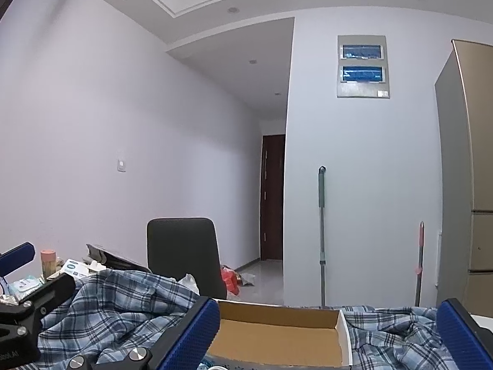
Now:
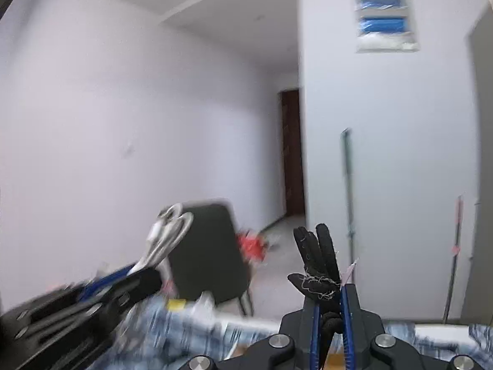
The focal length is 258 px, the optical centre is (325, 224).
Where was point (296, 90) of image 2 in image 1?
[280, 134]
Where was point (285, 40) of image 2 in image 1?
[274, 85]
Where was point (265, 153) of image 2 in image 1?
[246, 194]
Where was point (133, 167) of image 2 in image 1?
[124, 184]
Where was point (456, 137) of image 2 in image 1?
[421, 174]
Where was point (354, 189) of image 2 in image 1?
[327, 221]
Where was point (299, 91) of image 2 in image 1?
[283, 132]
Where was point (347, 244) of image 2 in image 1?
[319, 271]
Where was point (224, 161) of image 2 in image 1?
[207, 195]
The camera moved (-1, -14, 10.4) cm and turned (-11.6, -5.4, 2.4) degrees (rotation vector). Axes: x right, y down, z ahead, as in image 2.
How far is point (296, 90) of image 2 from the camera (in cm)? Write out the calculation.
In image 1: (280, 134)
Lens distortion: too large to triangulate
Depth ~ 384.7 cm
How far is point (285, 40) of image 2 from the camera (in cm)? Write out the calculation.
In image 1: (274, 85)
Lens distortion: too large to triangulate
Depth ~ 240.5 cm
